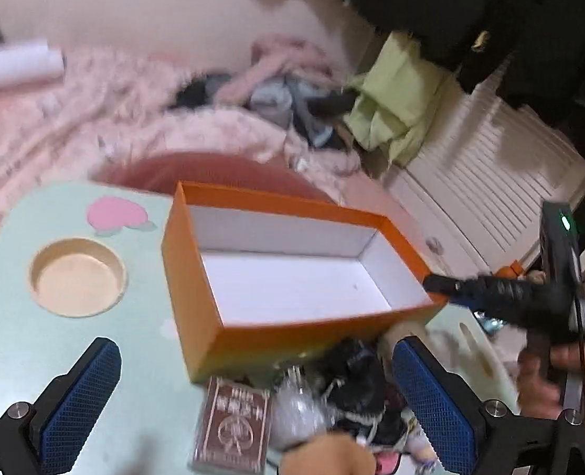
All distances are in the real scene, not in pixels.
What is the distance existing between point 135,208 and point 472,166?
100.8 centimetres

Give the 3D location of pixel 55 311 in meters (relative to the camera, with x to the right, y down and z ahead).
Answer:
(-0.148, 0.047, 0.161)

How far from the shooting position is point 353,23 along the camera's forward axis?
49.50 inches

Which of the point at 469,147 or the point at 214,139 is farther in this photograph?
the point at 469,147

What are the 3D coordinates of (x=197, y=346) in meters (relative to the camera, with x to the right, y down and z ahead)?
(-0.052, 0.060, 0.166)

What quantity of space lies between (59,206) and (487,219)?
1.04 m

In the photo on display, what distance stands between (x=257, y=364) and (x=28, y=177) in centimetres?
51.0

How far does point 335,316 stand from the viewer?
274 millimetres

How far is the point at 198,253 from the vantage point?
17.4 centimetres

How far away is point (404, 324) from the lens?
0.23 metres

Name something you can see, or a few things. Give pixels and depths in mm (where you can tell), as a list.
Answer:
- tan plush ball (331,472): 137 mm
- clear plastic bag (299,409)
- empty orange box (284,278): 283 mm
- brown card pack (234,425): 144 mm
- mint-green table (11,362): 119 mm

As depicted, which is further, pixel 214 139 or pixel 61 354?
pixel 214 139

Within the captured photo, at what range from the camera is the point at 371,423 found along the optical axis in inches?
6.70

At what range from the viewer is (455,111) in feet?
3.20

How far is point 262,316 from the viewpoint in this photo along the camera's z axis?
0.783 feet

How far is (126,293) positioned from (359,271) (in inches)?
9.33

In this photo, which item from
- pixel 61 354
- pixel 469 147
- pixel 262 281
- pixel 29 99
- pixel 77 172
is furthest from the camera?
pixel 469 147

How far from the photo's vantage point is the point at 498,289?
0.725ft
